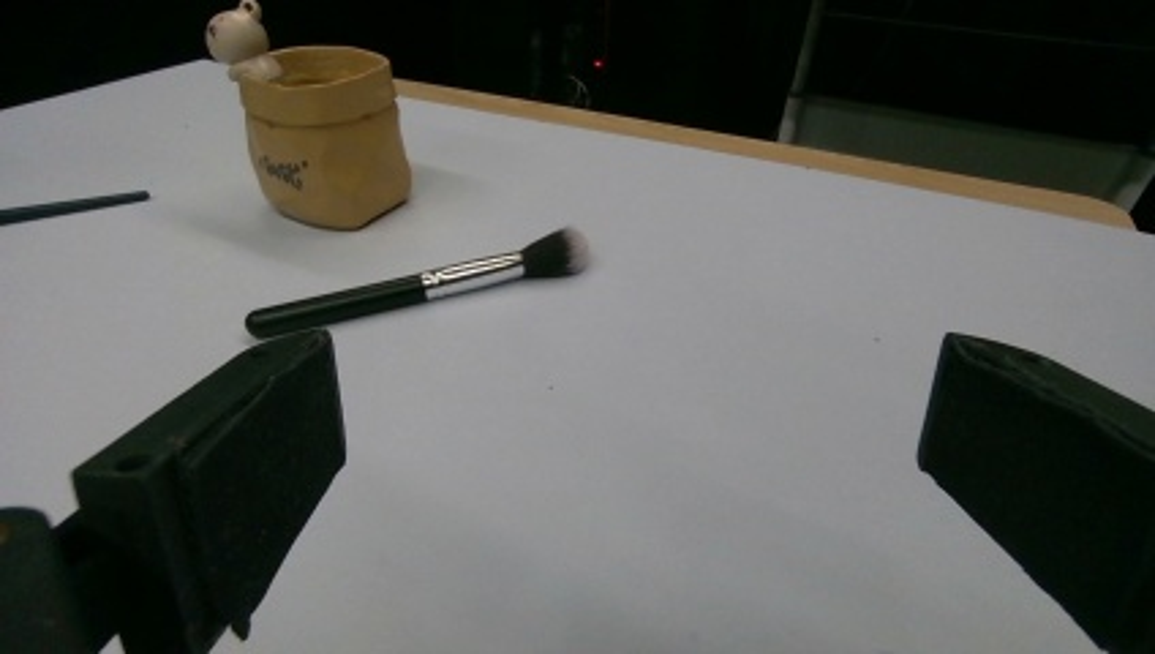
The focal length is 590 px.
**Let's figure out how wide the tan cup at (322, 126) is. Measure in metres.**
Approx. 0.079 meters.

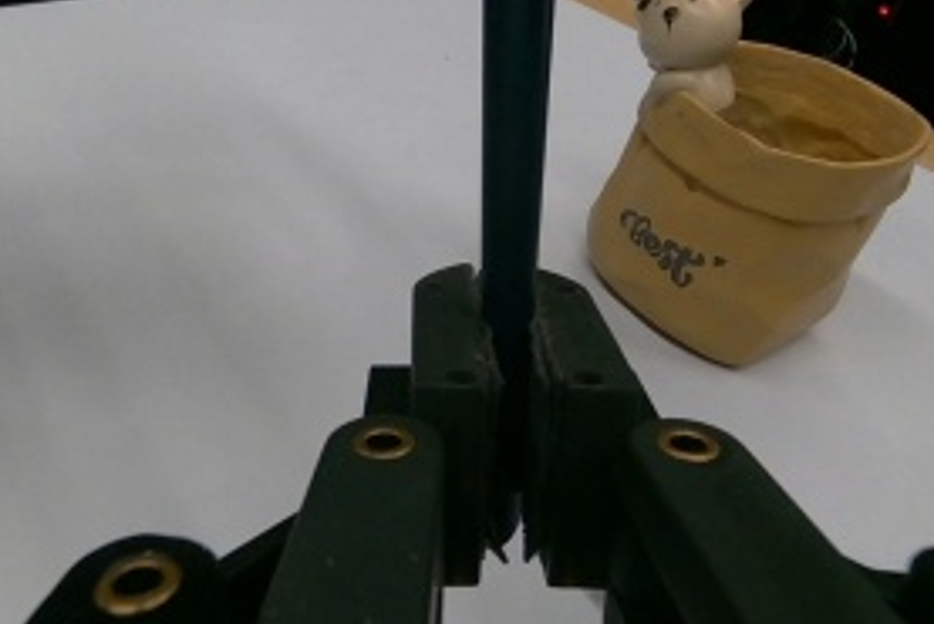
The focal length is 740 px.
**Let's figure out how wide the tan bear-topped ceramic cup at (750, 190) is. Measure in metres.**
Approx. 0.073 meters.

